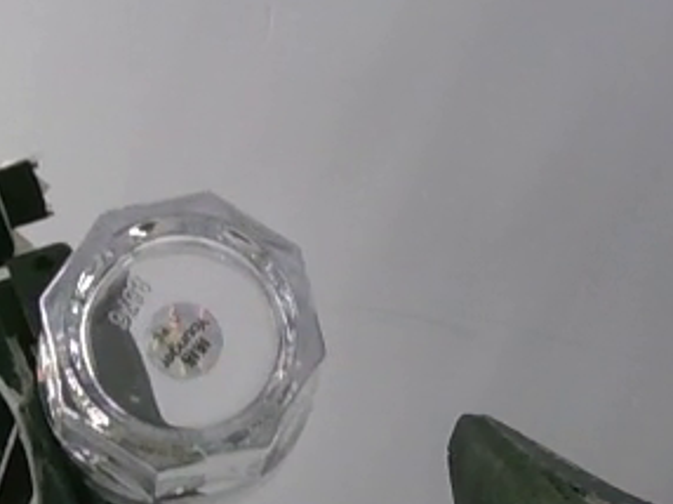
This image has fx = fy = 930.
Is it the case that the spot at pixel (518, 486) is closer to the camera than the spot at pixel (634, 45)? Yes or no?

Yes

So how far away from us is the spot at pixel (572, 260) in this picture?

Approximately 68.9 centimeters

The spot at pixel (116, 420) is less than 30 centimeters from camera, true? Yes or no?

Yes

Report the depth value at the spot at pixel (410, 107).

Approximately 65.1 centimeters

How far is the spot at pixel (530, 118) from where the picture was taken?

Approximately 65.9 centimeters

